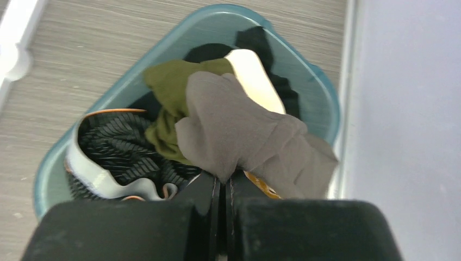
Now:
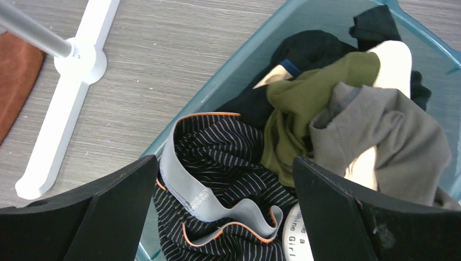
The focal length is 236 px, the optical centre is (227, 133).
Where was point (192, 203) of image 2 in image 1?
[94, 183]
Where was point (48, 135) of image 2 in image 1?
out of view
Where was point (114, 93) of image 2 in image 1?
[39, 90]
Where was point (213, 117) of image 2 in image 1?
[117, 113]
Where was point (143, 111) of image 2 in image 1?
[68, 107]
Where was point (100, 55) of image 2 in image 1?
[24, 55]
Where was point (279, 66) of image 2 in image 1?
hidden
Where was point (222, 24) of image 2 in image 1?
[143, 31]
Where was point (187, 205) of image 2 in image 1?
[89, 186]
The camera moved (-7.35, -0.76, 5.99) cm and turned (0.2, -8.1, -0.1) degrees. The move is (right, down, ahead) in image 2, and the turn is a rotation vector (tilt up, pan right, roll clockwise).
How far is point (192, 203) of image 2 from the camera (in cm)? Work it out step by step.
Match in image 1: (94, 183)
Lens distortion: small
With the camera's turn undone = (94, 183) rotated by (-0.2, 8.1, 0.1) degrees = (135, 180)
Disparity in x = 135 − 192 = -57 px
Pixels from centre = 135 − 227 = -92 px
Depth = (focal length × move right − pixels from centre × move ahead) ÷ disparity = (236 × (-7.35) − (-92) × 5.99) ÷ (-57) = (-1734.6 − (-551.08)) ÷ (-57) = -1183.52 ÷ (-57) = 20.8 cm
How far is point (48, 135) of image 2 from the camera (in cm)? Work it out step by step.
Match in image 1: out of view, so can't triangulate
Depth by eye ≈ 30.1 cm
